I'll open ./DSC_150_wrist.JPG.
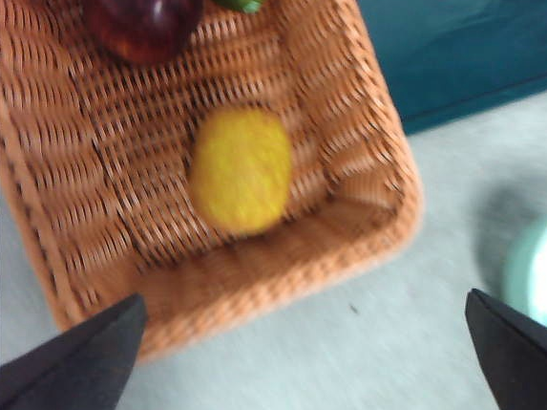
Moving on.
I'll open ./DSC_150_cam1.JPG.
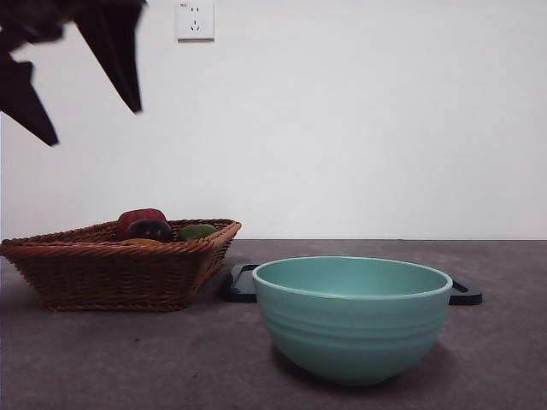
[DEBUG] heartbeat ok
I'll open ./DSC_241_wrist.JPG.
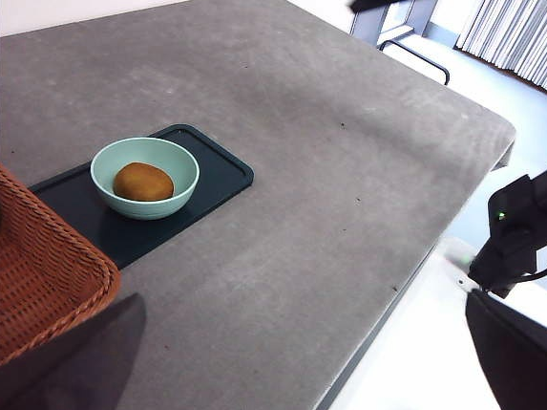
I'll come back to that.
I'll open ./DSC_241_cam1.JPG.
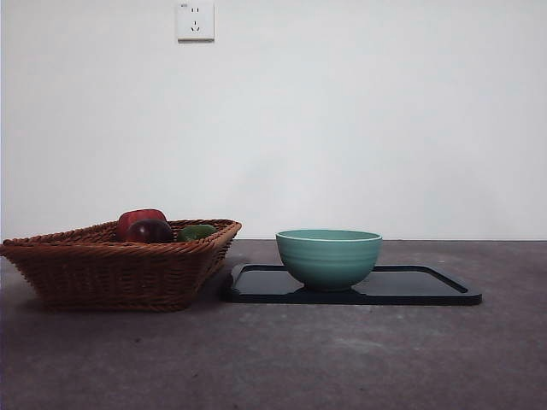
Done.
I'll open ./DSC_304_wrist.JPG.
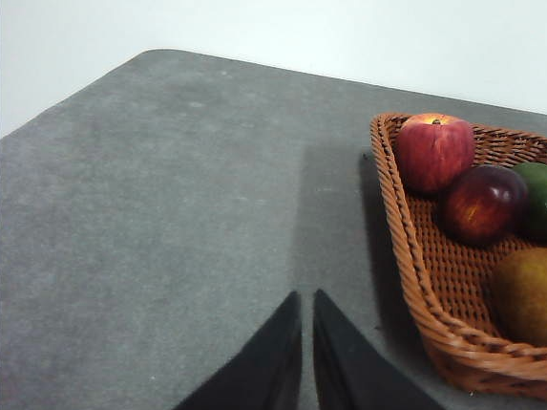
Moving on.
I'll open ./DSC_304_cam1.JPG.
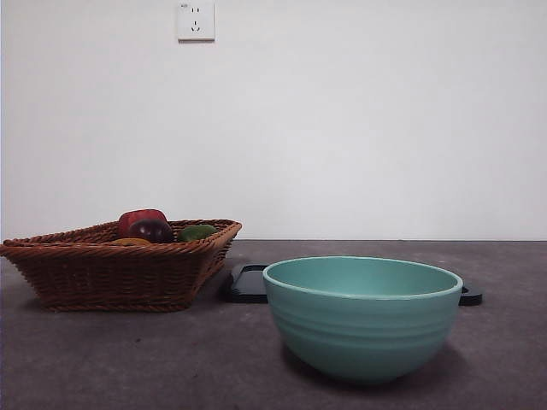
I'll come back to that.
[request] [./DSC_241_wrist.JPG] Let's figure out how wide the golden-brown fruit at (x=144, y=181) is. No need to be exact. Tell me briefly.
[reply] Somewhere near 7 centimetres.
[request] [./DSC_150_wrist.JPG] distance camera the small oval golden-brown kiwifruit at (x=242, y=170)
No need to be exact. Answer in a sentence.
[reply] It's about 23 centimetres away.
